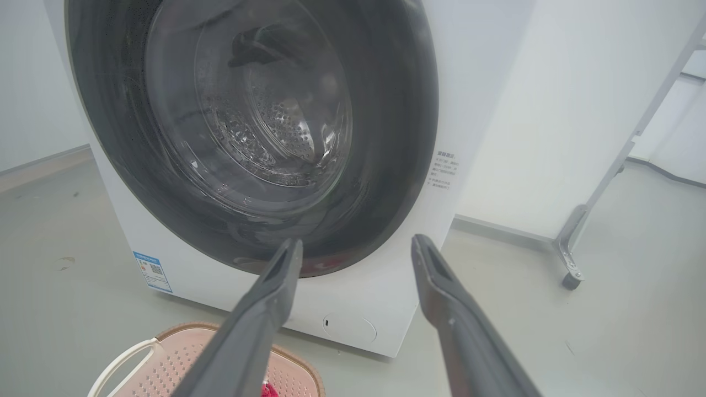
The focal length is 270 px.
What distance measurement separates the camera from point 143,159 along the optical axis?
0.384 meters

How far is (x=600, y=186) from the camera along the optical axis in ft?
2.719

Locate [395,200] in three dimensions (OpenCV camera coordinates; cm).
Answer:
(4.6, -2.1, 30.1)

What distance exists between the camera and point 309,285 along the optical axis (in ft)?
1.608

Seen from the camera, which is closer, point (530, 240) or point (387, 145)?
point (387, 145)

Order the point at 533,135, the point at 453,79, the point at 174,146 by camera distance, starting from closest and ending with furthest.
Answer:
the point at 453,79 < the point at 174,146 < the point at 533,135

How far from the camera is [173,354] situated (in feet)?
1.416

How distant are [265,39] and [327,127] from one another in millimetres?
122

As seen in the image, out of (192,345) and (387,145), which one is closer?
(387,145)

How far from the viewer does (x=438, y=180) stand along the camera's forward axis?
0.334 metres

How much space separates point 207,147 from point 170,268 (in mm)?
291

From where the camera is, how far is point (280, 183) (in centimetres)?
41.4

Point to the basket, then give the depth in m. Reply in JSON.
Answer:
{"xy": [182, 358], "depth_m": 0.435}

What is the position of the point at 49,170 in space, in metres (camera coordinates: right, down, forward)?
(-1.176, -0.194, 1.007)

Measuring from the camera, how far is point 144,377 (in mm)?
403

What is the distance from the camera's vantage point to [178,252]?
522 millimetres

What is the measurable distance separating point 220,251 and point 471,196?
81.4 cm

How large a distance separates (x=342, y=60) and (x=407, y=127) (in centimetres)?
8.9
